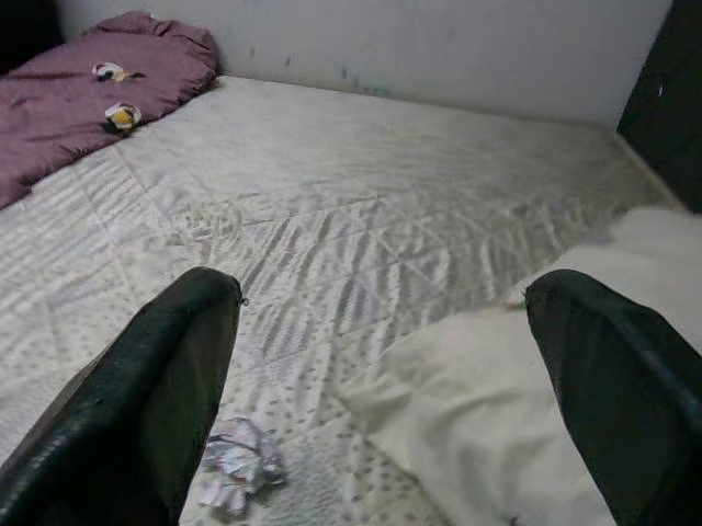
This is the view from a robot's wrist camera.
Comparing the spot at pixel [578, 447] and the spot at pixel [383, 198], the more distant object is the spot at pixel [383, 198].
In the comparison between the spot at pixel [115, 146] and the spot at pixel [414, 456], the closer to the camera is the spot at pixel [414, 456].
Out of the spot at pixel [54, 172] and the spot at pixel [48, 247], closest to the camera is the spot at pixel [48, 247].
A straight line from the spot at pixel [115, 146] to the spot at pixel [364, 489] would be 89.2 centimeters long.
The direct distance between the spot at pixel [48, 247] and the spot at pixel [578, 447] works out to 77.1 centimeters.
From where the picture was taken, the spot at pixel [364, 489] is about 41.1 centimeters away.
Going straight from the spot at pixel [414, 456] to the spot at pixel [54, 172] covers 84.2 centimeters.
